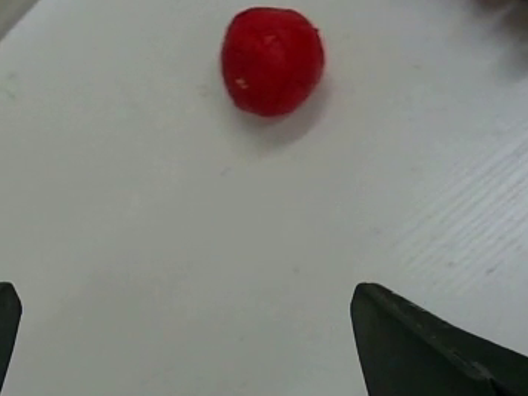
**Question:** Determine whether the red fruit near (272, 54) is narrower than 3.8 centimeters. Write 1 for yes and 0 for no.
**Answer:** 0

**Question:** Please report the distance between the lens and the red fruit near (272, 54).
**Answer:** roughly 33.9 centimeters

